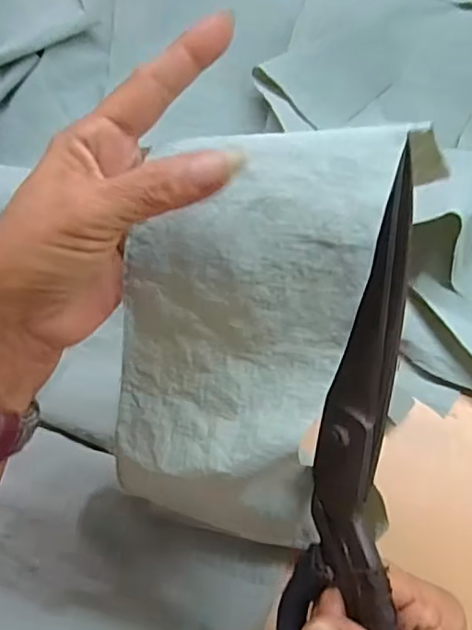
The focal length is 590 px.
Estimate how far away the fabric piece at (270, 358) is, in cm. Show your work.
Opposite edges: (374, 125), (230, 534)
True span ≈ 16.7 cm
Apparent span = sqrt((374 - 230)^2 + (534 - 125)^2) = 434 px
Distance from the camera = focal length * true span / apparent span = 590 * 16.7 / 434 = 22.7 cm
